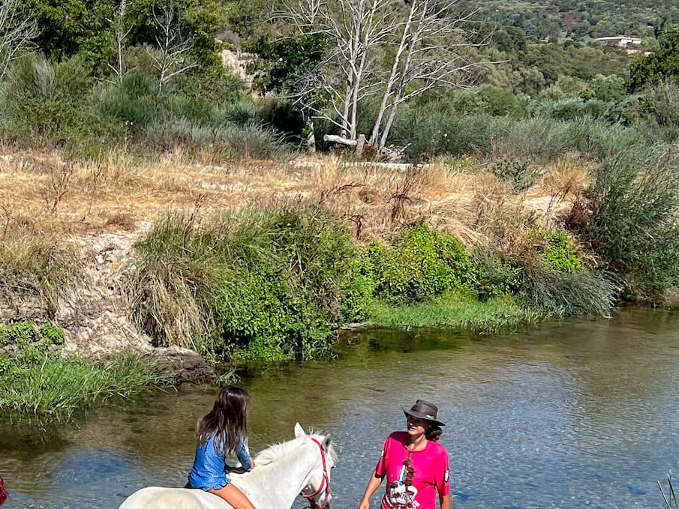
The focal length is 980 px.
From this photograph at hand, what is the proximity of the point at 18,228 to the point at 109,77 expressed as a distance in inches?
776

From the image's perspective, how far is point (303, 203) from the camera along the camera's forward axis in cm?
1758

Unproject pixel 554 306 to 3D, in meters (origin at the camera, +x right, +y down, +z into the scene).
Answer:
(4.23, 1.06, 19.47)

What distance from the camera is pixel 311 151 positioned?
2794 cm

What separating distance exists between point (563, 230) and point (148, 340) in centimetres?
1070

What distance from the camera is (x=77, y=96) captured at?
85.6 feet

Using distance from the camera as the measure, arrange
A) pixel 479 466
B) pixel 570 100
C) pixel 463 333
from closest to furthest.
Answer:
pixel 479 466 → pixel 463 333 → pixel 570 100

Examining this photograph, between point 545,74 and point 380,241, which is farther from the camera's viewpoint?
point 545,74

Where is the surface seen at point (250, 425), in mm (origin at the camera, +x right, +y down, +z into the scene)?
(-1034, 1996, 11263)

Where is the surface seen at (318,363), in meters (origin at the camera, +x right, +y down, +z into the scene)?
(-0.32, 1.66, 14.68)

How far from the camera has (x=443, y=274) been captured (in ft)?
62.1

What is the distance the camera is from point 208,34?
3774 cm

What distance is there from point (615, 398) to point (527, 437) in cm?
263

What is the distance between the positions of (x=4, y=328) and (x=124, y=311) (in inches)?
73.5

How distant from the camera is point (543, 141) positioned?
2898cm

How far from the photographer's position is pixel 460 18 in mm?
30184

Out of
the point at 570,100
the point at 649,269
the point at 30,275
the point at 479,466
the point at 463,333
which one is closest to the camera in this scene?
the point at 479,466

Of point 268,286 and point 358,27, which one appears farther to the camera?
point 358,27

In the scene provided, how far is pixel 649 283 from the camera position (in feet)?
71.0

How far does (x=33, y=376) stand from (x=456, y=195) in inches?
452

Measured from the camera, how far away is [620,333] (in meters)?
18.3

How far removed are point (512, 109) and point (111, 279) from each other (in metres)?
28.9

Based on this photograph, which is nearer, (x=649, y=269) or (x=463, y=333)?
(x=463, y=333)
